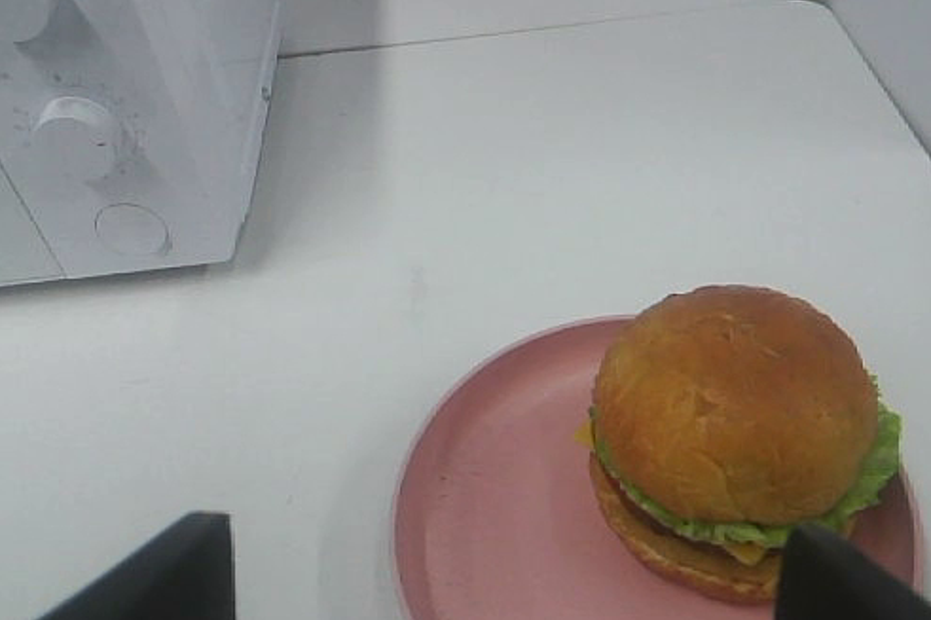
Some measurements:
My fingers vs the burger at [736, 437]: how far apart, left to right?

7.7 cm to the right

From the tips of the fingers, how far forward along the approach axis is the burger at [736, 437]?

17.9 cm

